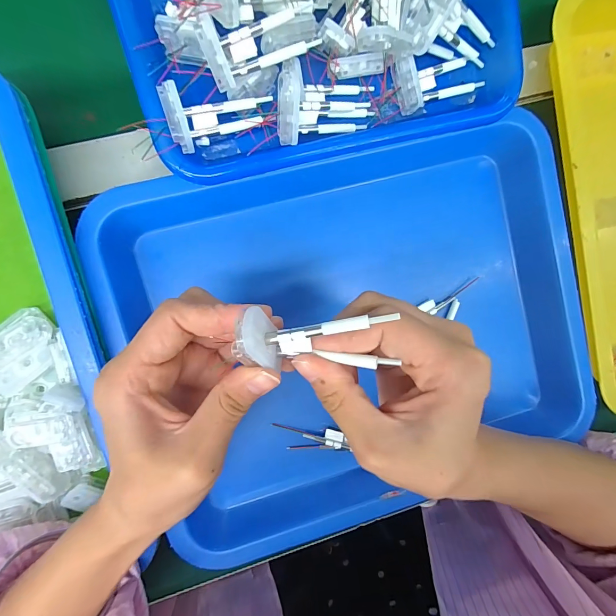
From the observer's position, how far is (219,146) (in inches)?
9.01

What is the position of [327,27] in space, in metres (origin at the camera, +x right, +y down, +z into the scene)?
(0.011, -0.162, 0.193)

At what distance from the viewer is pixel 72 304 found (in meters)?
0.19

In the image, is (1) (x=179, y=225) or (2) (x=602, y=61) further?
(2) (x=602, y=61)

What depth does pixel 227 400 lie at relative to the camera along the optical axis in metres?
0.14

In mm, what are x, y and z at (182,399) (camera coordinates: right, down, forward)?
(-63, 46, 165)

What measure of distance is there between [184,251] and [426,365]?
0.19 metres

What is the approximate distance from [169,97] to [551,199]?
26.5 cm

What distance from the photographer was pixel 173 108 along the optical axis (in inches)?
7.41

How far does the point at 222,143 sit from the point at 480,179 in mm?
201

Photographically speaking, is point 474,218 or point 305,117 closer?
point 305,117

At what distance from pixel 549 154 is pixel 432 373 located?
216 millimetres

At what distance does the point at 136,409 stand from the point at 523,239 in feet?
0.95

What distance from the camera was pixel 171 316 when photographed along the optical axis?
0.14 metres

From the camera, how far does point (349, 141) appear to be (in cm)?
22.0

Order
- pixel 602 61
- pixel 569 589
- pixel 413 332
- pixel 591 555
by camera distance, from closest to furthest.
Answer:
pixel 413 332 → pixel 569 589 → pixel 591 555 → pixel 602 61

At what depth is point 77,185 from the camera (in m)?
0.23

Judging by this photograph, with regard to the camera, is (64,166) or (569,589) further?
(64,166)

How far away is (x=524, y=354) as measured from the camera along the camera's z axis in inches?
10.94

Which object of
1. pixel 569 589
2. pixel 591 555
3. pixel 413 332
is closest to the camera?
pixel 413 332

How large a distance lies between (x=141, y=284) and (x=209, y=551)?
0.632 feet

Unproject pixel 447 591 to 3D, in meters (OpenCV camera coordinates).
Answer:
(0.087, 0.176, 0.201)

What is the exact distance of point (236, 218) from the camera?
242 mm
